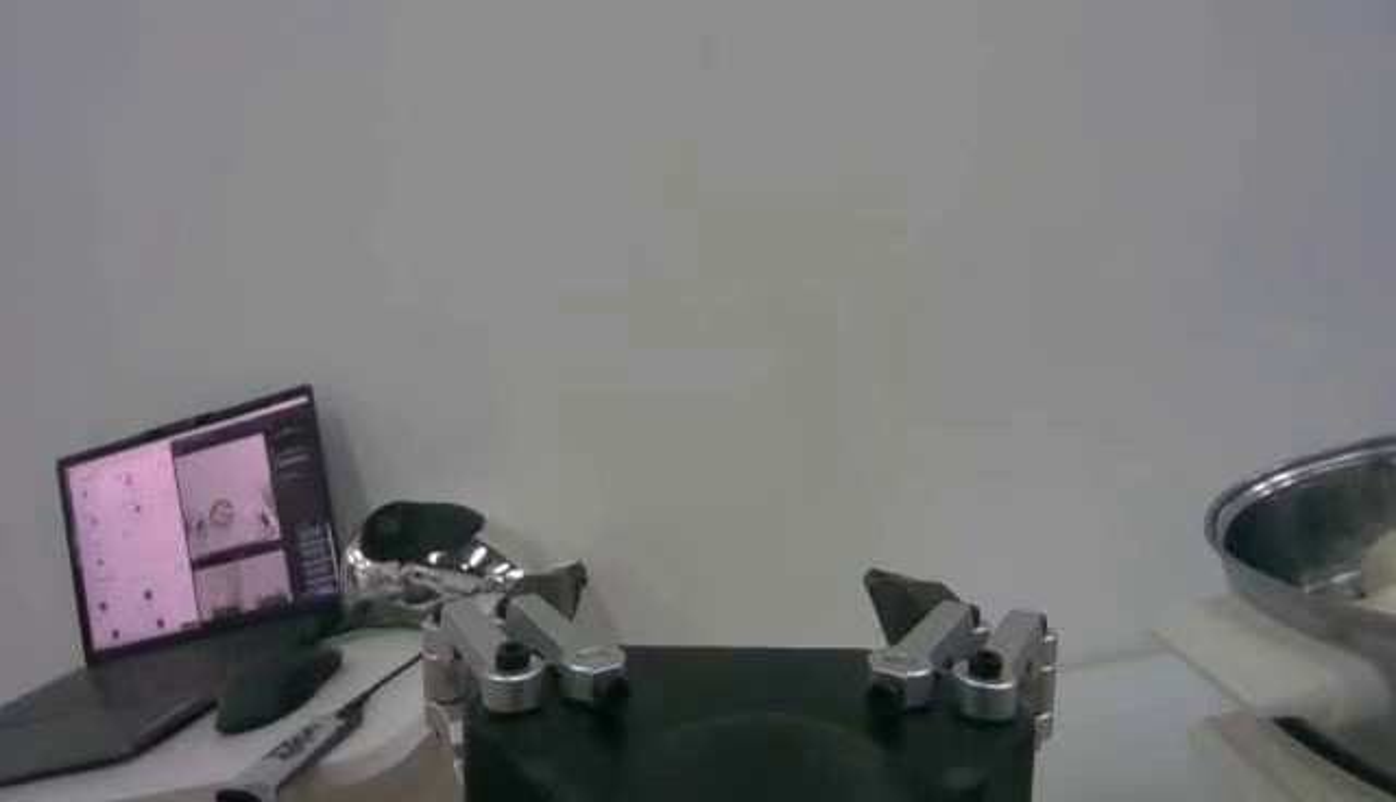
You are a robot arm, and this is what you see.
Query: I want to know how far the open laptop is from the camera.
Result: 78.3 cm.
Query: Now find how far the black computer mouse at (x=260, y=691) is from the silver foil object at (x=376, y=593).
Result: 17.8 cm.
